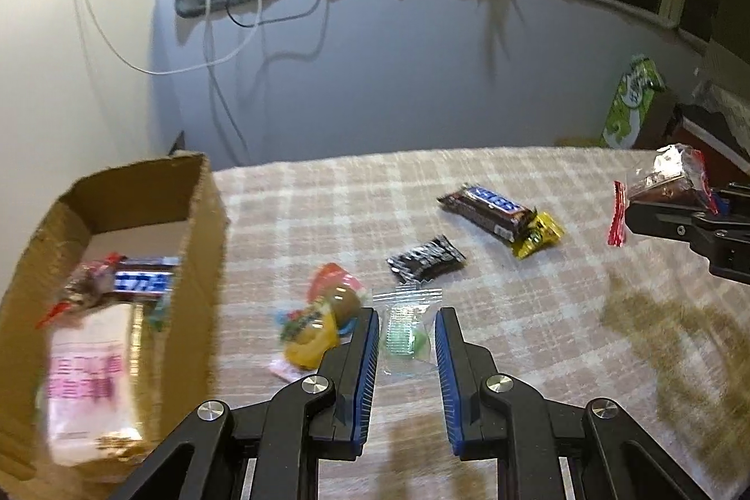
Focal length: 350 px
**Question:** If the image were rotated 180 degrees, which side would the open cardboard box at [206, 238] be on, left or right? Format: JSON
**Answer:** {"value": "right"}

**Question:** Listing the yellow packet at [539, 235] and the black packet at [425, 258] by position from left to right, someone accidentally reversed the order. Which ended up first, the yellow packet at [539, 235] or the black packet at [425, 258]? Format: JSON
**Answer:** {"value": "the yellow packet"}

**Question:** To look directly at the open cardboard box at [206, 238], should a person facing the camera head-on turn left or right? Format: JSON
**Answer:** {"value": "right"}

**Question:** Working leftmost-first in the camera view, which should be grasped before the other, the black packet at [425, 258] or the yellow packet at [539, 235]? Format: JSON
**Answer:** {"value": "the black packet"}

